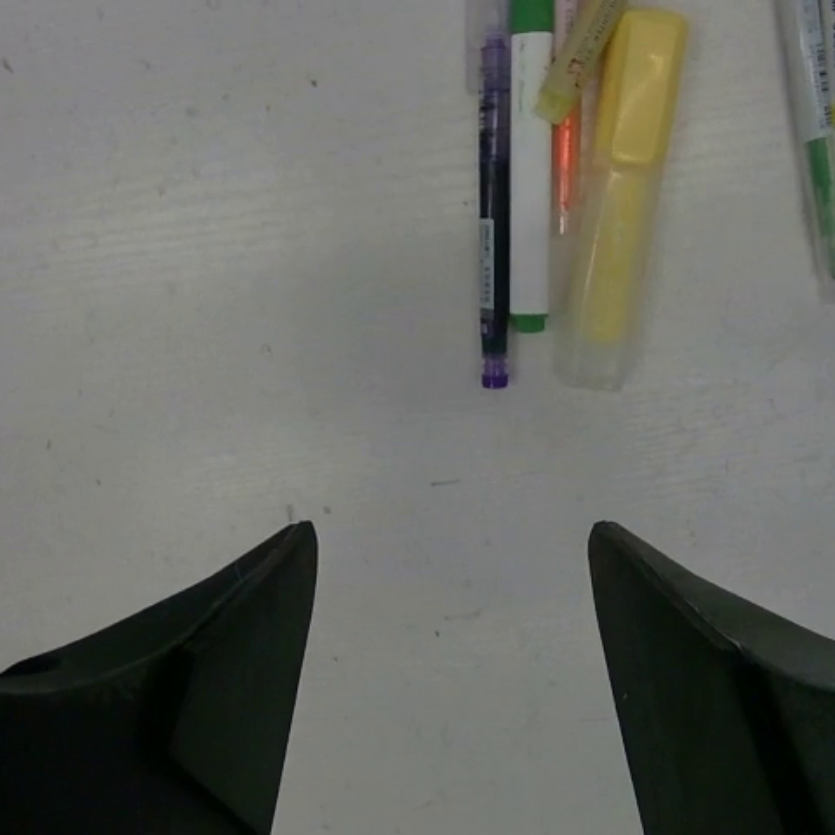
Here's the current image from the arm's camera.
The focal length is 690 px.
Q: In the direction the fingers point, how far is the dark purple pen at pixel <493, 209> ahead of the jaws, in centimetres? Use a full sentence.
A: In the pointing direction, the distance still to close between the jaws and the dark purple pen at pixel <493, 209> is 11.8 cm.
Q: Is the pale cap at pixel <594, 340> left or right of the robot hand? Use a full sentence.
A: To line up with the pale cap at pixel <594, 340>, the gripper must shift right.
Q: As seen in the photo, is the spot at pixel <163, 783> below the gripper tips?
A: Yes.
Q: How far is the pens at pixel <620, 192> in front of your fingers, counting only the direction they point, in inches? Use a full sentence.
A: Ignoring sideways offset, the pens at pixel <620, 192> is ahead of the fingertips along the gripper's pointing direction by 4.5 in.
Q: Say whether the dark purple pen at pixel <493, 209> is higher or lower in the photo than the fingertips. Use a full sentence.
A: The dark purple pen at pixel <493, 209> is higher in the photo.
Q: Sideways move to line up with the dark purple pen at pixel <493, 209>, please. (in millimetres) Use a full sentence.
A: Measured sideways from the fingers, the position of the dark purple pen at pixel <493, 209> is 12 mm right.
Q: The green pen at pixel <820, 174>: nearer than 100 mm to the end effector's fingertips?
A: No
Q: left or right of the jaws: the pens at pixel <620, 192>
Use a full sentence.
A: To bring the tool in line with the pens at pixel <620, 192>, nudge it right.
